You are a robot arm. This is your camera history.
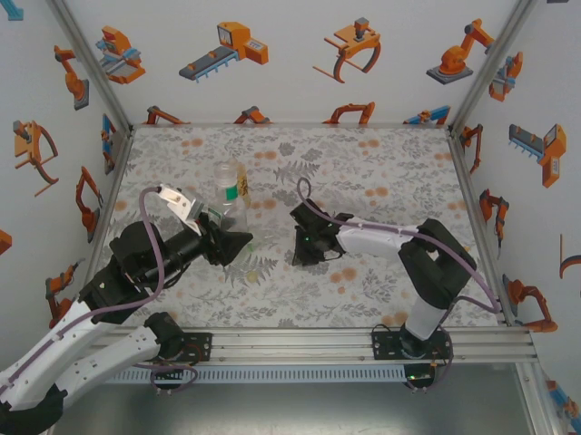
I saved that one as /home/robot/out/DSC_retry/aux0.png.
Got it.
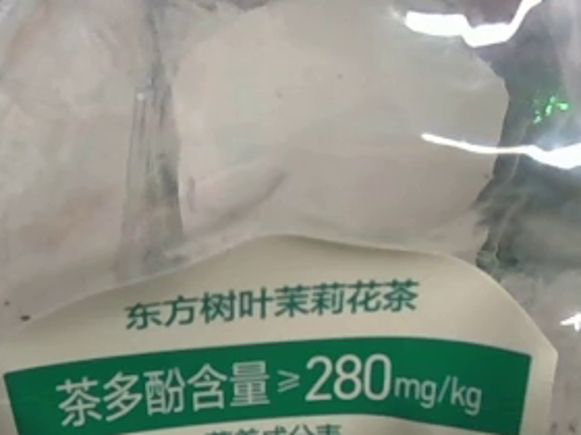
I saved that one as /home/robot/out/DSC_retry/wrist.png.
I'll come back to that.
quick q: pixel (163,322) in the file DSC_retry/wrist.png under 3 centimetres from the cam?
No
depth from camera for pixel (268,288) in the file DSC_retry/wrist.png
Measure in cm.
6.2
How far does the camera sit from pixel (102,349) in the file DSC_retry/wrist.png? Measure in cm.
6.2
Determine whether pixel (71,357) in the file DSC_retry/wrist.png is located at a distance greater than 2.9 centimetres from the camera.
Yes
